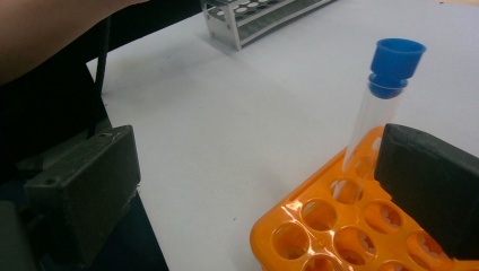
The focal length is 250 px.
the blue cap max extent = 2.2 centimeters.
